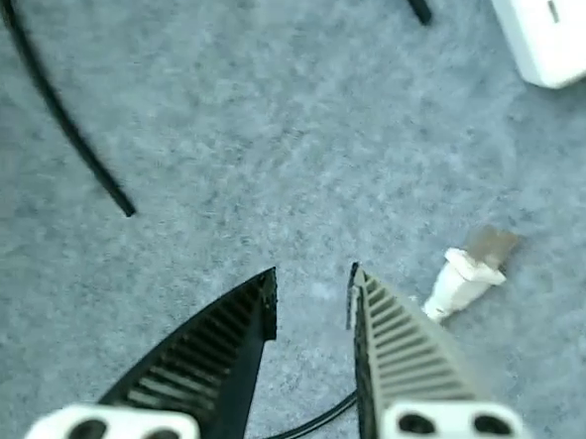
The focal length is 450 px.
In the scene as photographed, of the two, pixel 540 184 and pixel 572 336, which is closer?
pixel 540 184

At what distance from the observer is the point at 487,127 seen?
0.15m

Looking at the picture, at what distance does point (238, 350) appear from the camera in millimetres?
98

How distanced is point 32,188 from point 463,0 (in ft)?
0.59

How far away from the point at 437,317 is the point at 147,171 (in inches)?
5.21

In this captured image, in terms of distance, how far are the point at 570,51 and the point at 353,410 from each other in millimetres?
171

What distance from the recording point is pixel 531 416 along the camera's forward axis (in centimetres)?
20.0

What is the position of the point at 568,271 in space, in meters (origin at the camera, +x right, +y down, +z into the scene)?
(0.106, 0.020, 0.172)

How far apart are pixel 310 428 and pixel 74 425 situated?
0.559 feet

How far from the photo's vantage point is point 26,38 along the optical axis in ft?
0.55

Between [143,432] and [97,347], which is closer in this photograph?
[143,432]

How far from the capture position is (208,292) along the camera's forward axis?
0.20 metres

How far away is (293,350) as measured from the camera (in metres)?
0.20

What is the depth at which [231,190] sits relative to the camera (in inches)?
7.02

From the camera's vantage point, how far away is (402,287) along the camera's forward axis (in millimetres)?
184

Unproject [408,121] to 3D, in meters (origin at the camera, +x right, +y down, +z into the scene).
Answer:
(0.041, -0.035, 0.158)

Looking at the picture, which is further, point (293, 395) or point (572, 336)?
point (293, 395)

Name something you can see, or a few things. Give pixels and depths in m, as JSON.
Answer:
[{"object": "loose two-prong plug", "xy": [466, 274], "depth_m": 0.173}, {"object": "outlet socket", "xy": [553, 25], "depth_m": 0.124}]
